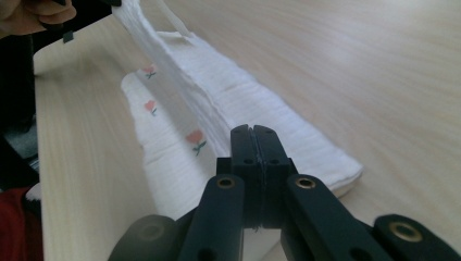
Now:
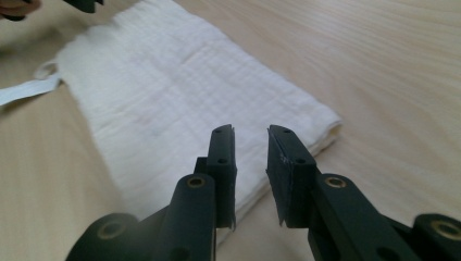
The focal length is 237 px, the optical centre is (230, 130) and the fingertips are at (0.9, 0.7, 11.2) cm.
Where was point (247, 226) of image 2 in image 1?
out of view
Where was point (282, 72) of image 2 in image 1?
[307, 117]
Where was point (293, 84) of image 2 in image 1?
[316, 129]
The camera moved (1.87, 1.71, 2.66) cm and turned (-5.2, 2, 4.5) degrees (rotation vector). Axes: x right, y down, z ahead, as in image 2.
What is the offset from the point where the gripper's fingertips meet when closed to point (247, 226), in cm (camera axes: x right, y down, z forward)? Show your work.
Same point in image 1: out of view, so can't triangulate
Depth ≈ 13.2 cm
Right of the camera = (x - centre x) * depth / focal length = (247 - 230) * 13.2 / 237 = 0.9 cm
Down from the camera = (y - centre y) * depth / focal length = (226 - 130) * 13.2 / 237 = 5.3 cm
From the fingertips = (right, down, depth) - fingertips = (0.9, 5.3, 13.2) - (0.9, 0.7, 11.2) = (0.0, 4.6, 2.0) cm
Is that point where the fingertips would close? no
